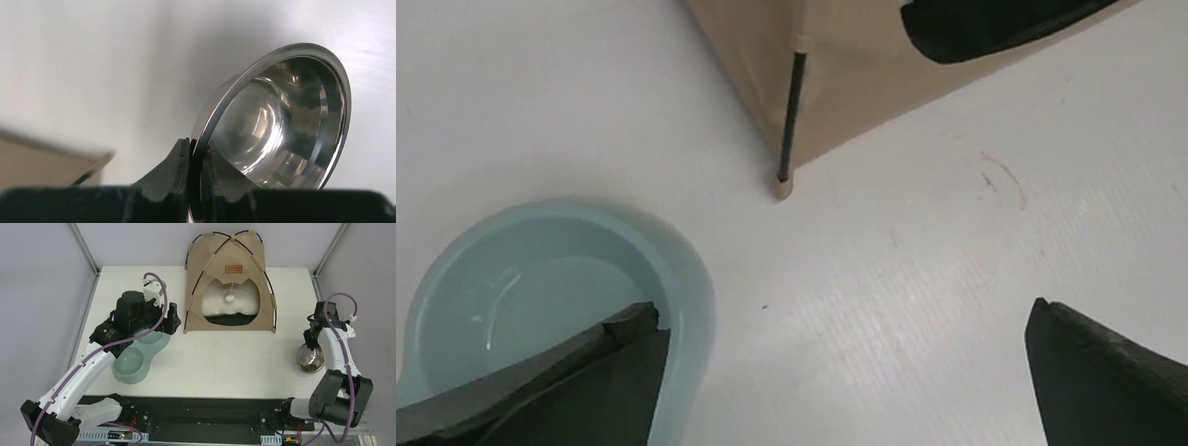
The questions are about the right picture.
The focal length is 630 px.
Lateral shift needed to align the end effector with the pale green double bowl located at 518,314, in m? left: 0.190 metres
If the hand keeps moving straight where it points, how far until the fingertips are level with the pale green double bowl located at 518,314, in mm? 110 millimetres
